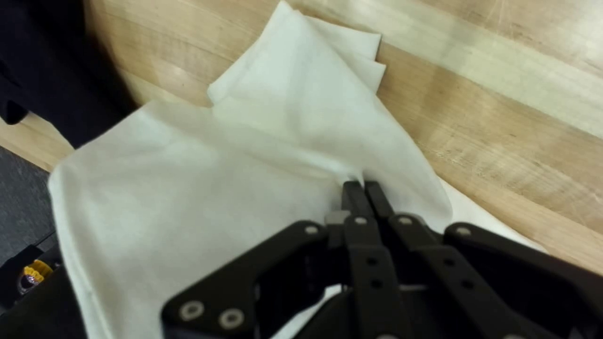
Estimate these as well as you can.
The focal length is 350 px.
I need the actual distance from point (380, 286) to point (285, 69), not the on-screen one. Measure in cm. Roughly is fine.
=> My estimate is 15 centimeters.
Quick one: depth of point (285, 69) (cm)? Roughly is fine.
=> About 20 centimeters.
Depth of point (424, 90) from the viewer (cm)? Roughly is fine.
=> Point (424, 90) sits about 20 centimeters away.
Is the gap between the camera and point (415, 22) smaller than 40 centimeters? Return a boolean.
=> true
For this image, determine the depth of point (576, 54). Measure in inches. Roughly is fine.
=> About 7 inches from the camera.
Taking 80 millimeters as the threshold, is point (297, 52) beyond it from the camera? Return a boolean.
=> true
